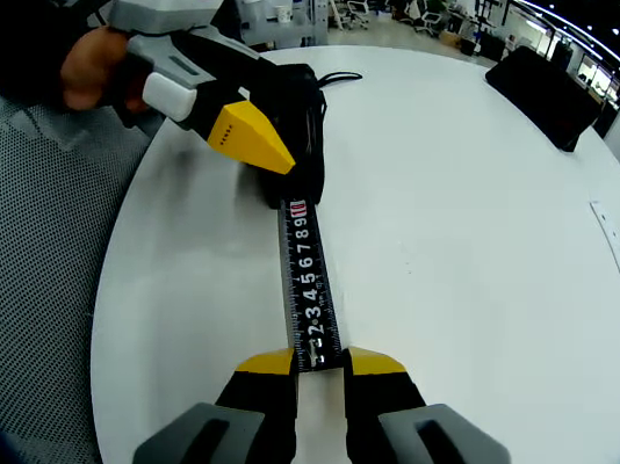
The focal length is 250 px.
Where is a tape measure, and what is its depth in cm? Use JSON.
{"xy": [308, 297], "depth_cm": 12.5}
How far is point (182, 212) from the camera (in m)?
0.180
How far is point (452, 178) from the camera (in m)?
0.192
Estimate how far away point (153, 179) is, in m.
0.205
